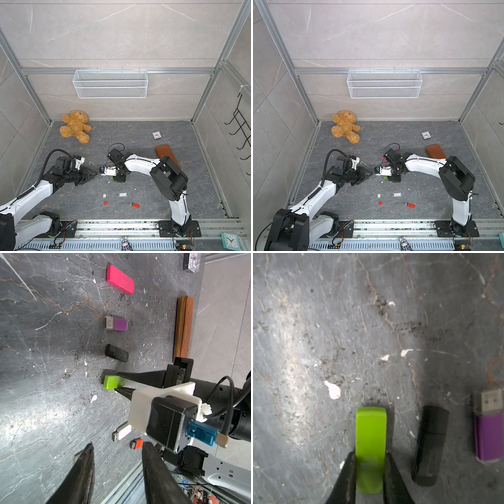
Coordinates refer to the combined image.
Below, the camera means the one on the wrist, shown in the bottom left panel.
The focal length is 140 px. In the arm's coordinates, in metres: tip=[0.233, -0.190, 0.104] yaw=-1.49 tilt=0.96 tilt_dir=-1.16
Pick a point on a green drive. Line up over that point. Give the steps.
Green drive: pixel (111, 381)
Where the gripper would land: (49, 413)
Gap right in the image ≈ 0.089 m
Gap up in the image ≈ 0.015 m
Image right, in the arm's axes = (cos(yaw), sin(yaw)) = (cos(-1.49), sin(-1.49)) = (0.081, -0.997)
Image up, in the arm's axes = (-sin(yaw), cos(yaw)) = (0.997, 0.081)
Move = gap right × image right + gap up × image up = 0.089 × (0.081, -0.997) + 0.015 × (0.997, 0.081) = (0.022, -0.088) m
Goal = tip + move = (0.233, -0.190) + (0.022, -0.088) = (0.255, -0.278) m
Length of the move = √(0.022² + (-0.088)²) = 0.091 m
Lined up before the move (within 0.02 m)? 0.091 ≥ 0.02, so no
